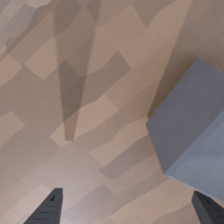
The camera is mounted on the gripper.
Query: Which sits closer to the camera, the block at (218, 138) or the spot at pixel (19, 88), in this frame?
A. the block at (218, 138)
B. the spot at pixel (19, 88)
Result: A
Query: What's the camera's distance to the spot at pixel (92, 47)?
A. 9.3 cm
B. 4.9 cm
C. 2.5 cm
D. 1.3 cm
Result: A
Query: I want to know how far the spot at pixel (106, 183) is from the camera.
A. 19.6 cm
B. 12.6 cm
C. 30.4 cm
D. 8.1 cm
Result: B
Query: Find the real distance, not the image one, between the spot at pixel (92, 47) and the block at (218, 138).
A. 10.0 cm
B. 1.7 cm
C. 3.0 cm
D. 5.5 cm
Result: D
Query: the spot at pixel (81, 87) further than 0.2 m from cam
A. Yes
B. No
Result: B
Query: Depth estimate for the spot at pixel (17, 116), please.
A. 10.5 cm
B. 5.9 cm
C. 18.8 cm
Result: A
